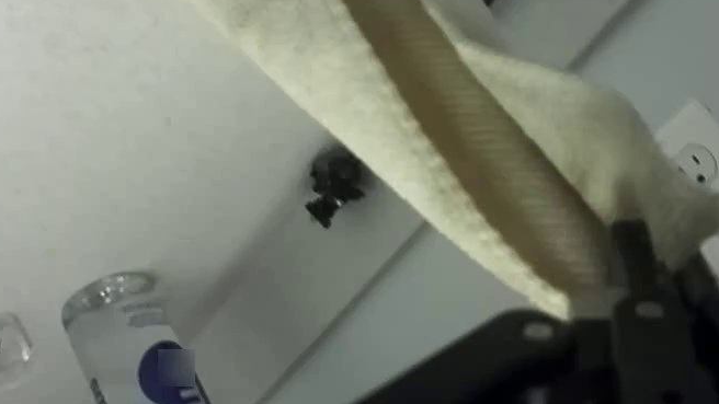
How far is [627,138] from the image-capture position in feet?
0.50

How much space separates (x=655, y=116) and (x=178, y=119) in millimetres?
336

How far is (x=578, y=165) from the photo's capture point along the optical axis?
0.518ft

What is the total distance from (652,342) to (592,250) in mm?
49

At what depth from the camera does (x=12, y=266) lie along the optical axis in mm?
641

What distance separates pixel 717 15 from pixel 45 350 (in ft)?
2.09

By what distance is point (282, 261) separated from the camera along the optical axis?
2.724ft

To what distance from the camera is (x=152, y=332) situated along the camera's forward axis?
0.69m

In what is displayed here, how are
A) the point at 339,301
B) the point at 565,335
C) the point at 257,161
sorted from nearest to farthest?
1. the point at 565,335
2. the point at 257,161
3. the point at 339,301

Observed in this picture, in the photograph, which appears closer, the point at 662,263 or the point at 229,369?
the point at 662,263

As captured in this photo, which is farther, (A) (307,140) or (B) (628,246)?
(A) (307,140)

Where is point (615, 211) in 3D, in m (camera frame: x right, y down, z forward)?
(0.051, 0.002, 0.157)

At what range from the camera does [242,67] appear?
0.58m

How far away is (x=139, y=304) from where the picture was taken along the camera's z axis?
71.0cm

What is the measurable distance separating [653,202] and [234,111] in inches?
19.35

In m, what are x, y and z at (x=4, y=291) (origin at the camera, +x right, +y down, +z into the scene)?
(-0.262, 0.067, 0.665)

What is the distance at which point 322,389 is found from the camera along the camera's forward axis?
2.711ft

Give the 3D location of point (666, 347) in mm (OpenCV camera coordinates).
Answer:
(43, 20, 108)

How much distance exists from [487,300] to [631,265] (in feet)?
1.82

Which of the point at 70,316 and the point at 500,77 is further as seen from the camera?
the point at 70,316

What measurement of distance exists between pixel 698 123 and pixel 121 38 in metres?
0.37

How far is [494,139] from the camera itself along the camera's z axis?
16.3 centimetres

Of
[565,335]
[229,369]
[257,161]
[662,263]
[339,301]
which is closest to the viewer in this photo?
[565,335]
